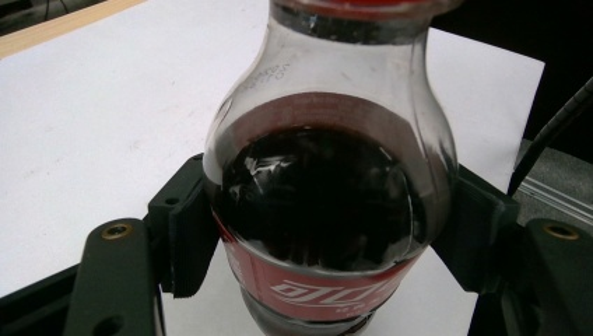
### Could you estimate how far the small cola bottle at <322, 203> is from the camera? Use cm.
From where the picture was taken, the small cola bottle at <322, 203> is about 6.8 centimeters away.

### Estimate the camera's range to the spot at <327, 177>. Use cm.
Measured from the camera, the spot at <327, 177> is 6.7 centimeters away.

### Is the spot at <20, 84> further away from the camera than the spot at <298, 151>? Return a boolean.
true

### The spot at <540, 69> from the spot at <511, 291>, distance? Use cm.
The Euclidean distance from the spot at <540, 69> to the spot at <511, 291> measures 41.3 centimeters.

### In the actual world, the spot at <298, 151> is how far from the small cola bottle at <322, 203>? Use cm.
The spot at <298, 151> and the small cola bottle at <322, 203> are 1.3 centimeters apart.

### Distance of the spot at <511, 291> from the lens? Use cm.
In this image, the depth of the spot at <511, 291> is roughly 7.2 centimeters.

